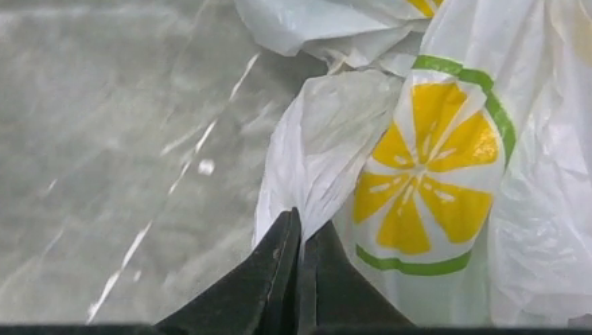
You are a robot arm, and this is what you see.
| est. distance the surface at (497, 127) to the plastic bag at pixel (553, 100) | 17 mm |
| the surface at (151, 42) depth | 290 mm |
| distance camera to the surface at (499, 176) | 148 mm |
